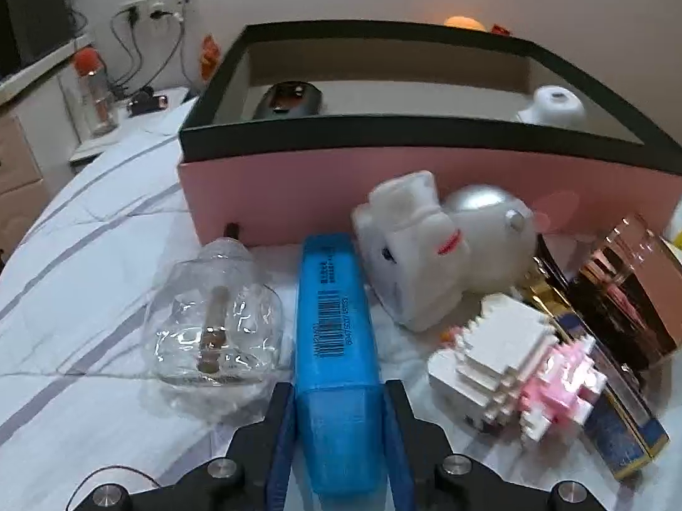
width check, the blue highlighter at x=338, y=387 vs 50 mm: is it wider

nope

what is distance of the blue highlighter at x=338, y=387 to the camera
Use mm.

108 mm

